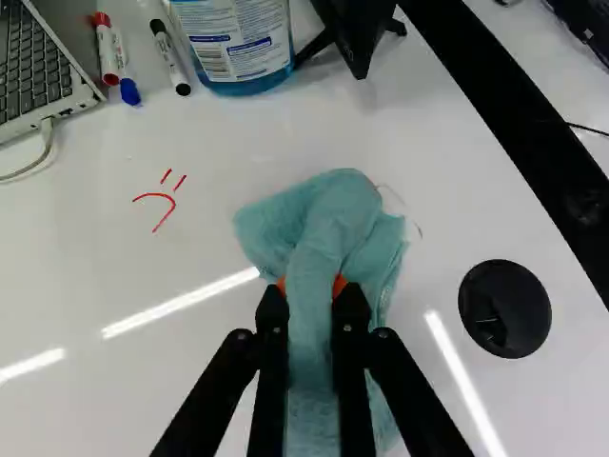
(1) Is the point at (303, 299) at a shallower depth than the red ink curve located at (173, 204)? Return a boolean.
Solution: True
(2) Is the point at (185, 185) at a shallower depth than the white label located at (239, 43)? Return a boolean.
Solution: False
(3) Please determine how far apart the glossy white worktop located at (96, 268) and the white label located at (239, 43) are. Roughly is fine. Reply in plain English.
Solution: Looks like 0.26 metres.
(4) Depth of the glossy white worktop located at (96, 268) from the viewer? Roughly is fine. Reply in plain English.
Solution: I'd estimate 0.23 metres.
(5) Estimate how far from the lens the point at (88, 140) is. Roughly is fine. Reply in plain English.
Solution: Maybe 0.26 metres.
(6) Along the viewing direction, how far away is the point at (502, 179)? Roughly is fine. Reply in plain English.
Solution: I'd estimate 0.25 metres.
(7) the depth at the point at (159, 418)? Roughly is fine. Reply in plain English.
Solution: The point at (159, 418) sits about 0.20 metres away.
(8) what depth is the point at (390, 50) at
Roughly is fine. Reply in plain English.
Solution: Estimated at 0.28 metres.
